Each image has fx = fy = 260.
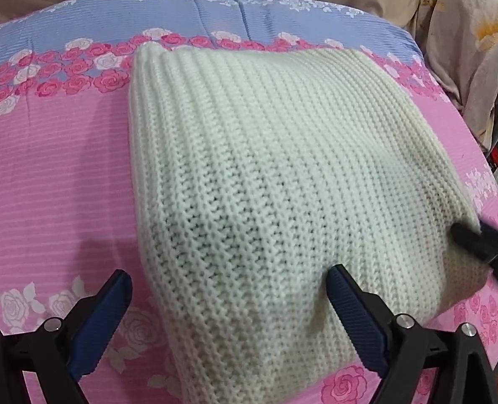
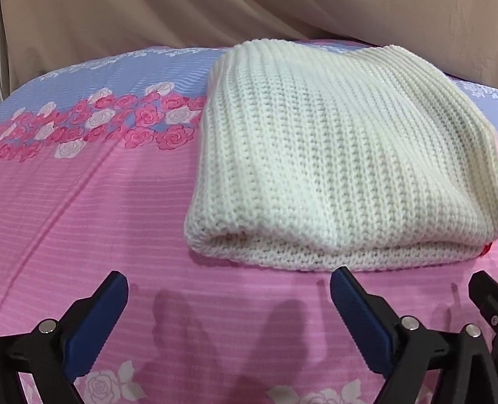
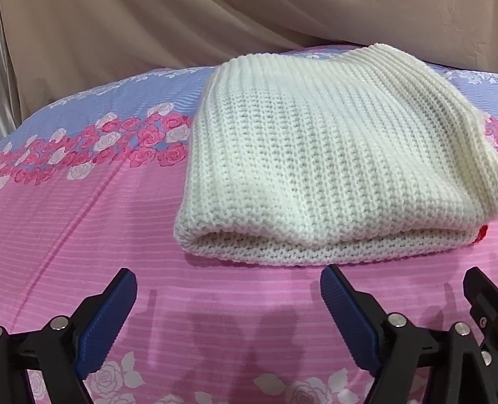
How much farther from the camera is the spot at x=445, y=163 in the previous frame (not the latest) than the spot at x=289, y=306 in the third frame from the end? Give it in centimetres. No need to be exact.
4 cm.

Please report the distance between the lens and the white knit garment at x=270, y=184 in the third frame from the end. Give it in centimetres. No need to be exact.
Approximately 11 cm.

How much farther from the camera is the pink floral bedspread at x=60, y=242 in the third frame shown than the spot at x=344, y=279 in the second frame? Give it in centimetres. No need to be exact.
7 cm.

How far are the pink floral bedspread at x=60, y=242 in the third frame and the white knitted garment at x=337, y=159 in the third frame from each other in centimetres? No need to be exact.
Approximately 21 cm.

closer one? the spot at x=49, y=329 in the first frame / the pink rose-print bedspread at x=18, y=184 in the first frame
The spot at x=49, y=329 in the first frame.

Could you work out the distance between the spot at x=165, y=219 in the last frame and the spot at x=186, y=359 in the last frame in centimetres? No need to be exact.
Approximately 10 cm.

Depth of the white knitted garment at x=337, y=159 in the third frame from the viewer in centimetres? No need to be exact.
Approximately 14 cm.

